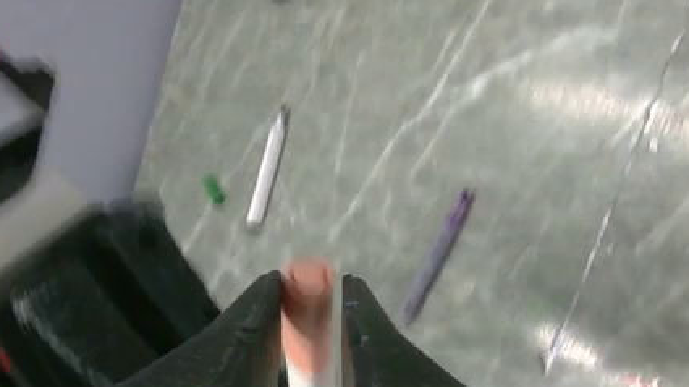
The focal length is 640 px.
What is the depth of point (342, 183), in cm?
50.2
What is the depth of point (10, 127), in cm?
16.4
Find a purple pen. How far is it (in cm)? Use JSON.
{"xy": [426, 277], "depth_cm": 43.8}
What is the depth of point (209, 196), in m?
0.62
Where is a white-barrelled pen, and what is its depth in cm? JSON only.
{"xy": [275, 140], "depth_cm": 55.0}
